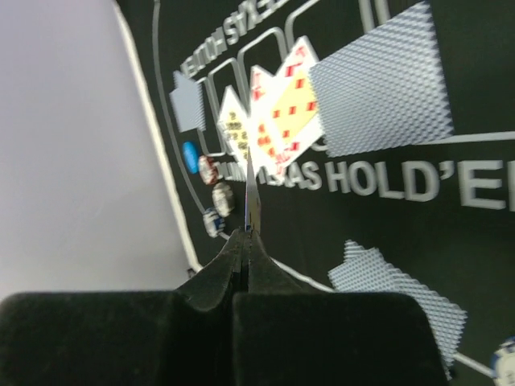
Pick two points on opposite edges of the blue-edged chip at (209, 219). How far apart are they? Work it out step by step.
Real size ≈ 3.9 cm
Edges: (204, 213), (220, 232)
Size in the image = √((220 - 204)² + (232 - 213)²) = 25 px
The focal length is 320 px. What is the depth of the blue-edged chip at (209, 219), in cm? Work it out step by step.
Distance from the camera = focal length · real size / size in the image = 320 · 3.9 / 25 = 49.9 cm
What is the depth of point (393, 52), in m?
0.158
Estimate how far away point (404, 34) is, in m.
0.150
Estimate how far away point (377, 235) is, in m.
0.205
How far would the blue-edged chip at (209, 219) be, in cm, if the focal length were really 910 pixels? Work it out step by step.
Distance from the camera = focal length · real size / size in the image = 910 · 3.9 / 25 = 142.0 cm
